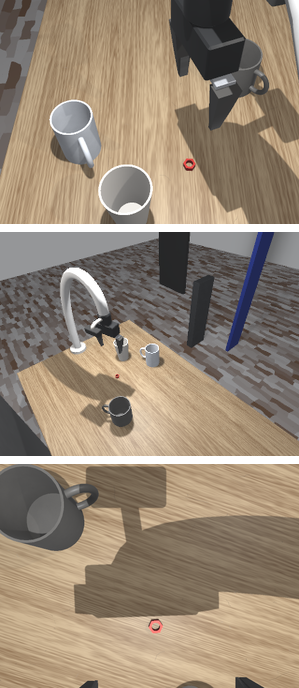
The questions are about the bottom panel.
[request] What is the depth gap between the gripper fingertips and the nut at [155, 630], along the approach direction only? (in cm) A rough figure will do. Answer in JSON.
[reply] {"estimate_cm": 19}
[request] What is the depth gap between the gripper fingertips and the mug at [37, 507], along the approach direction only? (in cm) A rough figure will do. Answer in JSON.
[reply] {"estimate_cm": 18}
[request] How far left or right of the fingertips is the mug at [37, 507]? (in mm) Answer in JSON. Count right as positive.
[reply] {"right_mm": -181}
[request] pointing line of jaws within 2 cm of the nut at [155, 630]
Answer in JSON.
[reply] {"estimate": true}
